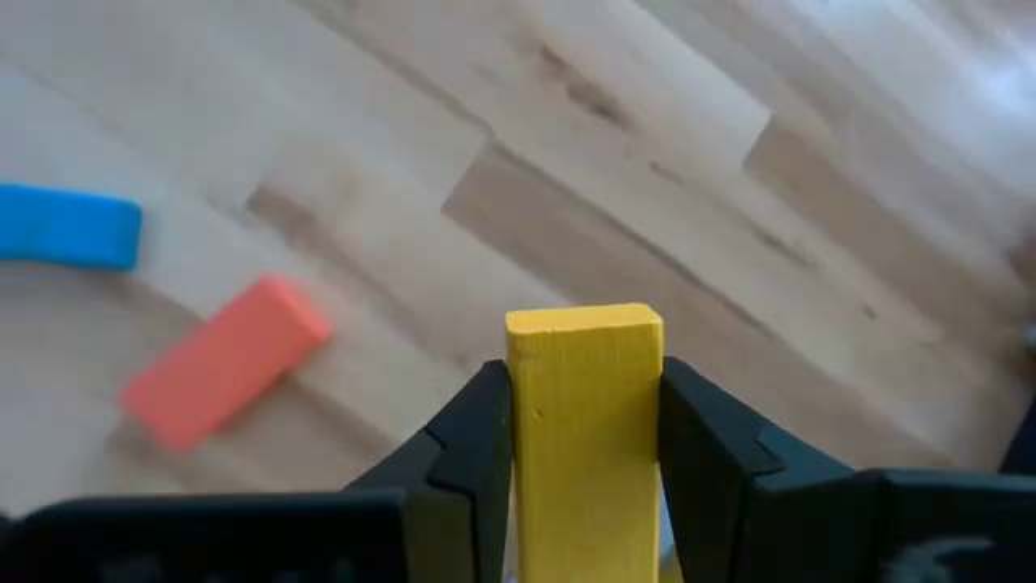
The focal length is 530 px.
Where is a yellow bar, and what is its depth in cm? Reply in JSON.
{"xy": [585, 350], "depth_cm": 9.3}
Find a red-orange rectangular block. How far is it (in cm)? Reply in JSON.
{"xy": [267, 329], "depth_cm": 17.9}
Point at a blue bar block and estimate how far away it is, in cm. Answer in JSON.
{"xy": [73, 229], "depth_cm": 18.3}
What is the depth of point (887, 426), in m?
0.258
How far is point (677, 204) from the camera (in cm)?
24.2
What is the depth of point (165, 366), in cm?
17.3
